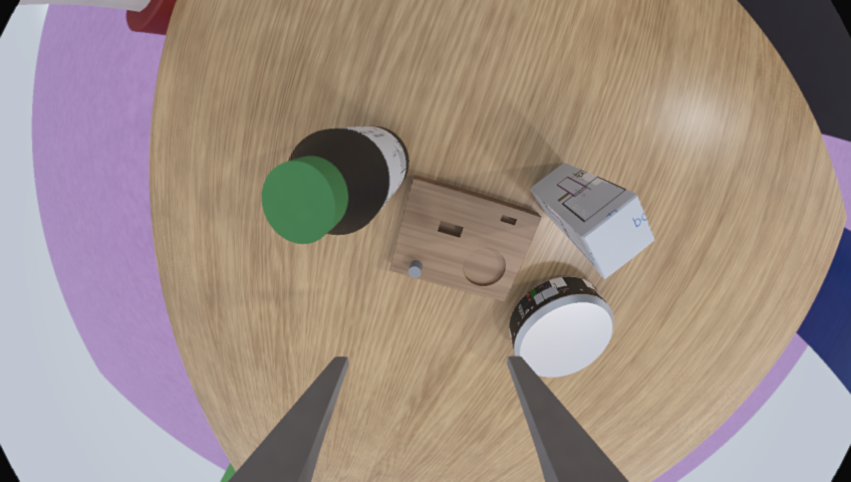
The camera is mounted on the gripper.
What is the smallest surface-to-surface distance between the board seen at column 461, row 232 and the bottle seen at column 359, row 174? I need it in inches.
0.2

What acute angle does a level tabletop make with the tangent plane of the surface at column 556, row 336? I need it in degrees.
0

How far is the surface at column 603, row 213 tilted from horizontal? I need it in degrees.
89

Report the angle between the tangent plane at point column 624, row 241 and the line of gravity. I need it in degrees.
90

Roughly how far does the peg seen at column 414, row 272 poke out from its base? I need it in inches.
0.4

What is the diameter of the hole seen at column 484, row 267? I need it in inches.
1.2

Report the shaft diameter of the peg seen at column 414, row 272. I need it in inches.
0.3

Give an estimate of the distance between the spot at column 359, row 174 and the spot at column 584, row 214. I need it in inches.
3.9

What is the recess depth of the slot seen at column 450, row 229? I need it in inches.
0.3

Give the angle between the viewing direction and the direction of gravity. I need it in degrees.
23

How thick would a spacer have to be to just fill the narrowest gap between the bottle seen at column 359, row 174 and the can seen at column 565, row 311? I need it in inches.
4.9

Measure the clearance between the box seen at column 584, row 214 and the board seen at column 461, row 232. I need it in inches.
0.2

